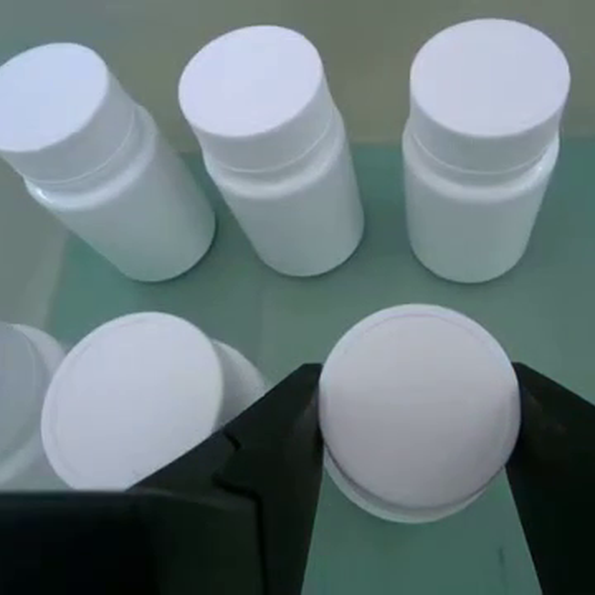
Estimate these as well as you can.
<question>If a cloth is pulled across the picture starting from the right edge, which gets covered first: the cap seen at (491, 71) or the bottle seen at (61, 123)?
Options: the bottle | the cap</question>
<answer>the cap</answer>
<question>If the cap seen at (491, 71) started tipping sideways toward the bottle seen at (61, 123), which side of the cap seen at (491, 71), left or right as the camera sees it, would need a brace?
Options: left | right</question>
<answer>left</answer>
